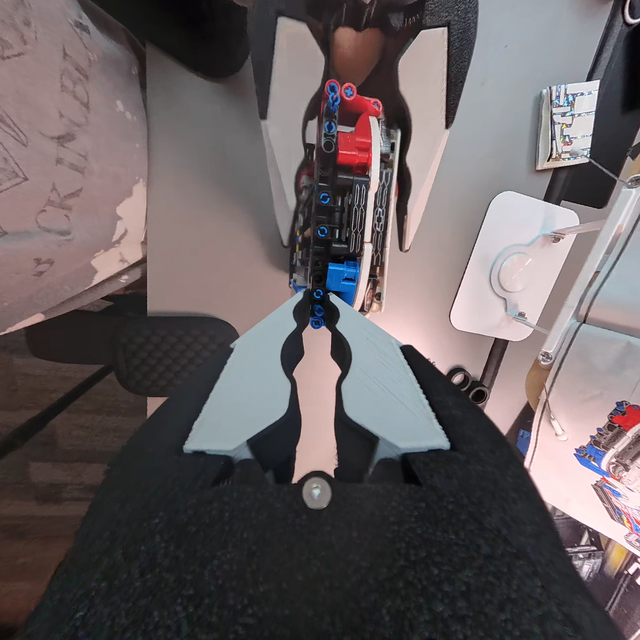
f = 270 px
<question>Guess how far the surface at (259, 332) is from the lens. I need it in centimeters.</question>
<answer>10.3 centimeters</answer>
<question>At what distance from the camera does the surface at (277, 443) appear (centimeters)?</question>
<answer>7.0 centimeters</answer>
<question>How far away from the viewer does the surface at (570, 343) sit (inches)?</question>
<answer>11.4 inches</answer>
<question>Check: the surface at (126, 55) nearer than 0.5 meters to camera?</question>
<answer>Yes</answer>
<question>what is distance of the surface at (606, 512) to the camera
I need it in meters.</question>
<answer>0.307 meters</answer>
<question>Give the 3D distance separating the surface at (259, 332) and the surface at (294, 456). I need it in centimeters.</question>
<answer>46.1 centimeters</answer>
